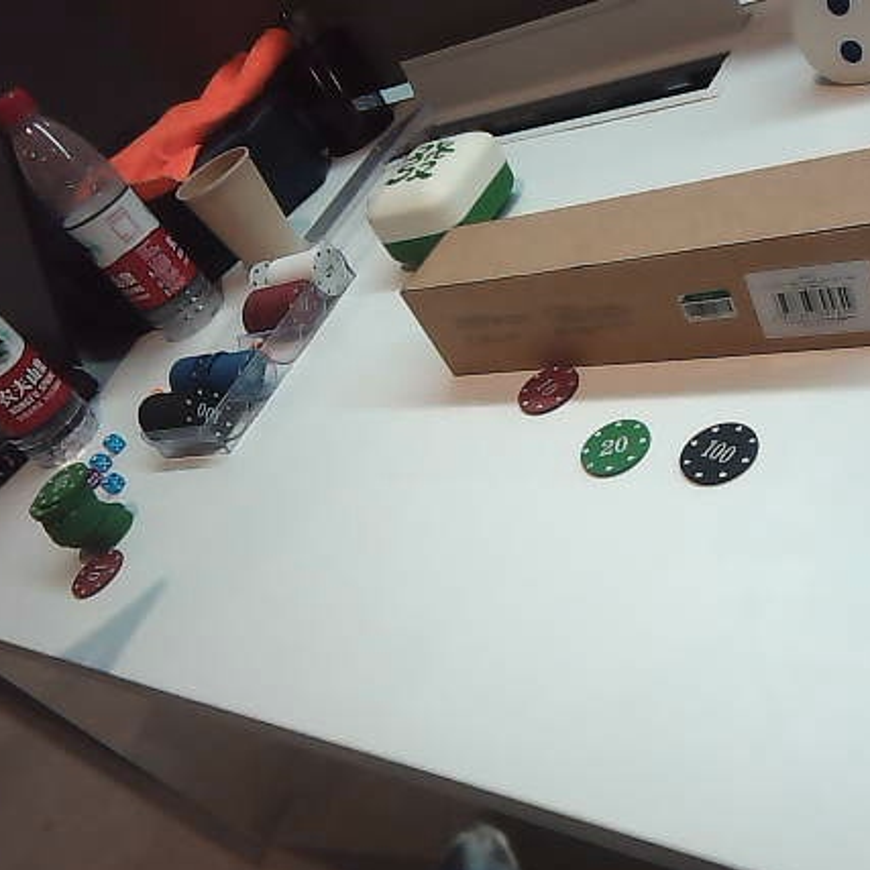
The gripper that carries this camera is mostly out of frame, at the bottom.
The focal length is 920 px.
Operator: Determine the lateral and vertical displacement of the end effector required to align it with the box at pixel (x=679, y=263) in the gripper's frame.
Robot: right 5.7 cm and down 6.3 cm
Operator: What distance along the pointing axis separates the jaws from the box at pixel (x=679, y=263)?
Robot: 38.4 cm
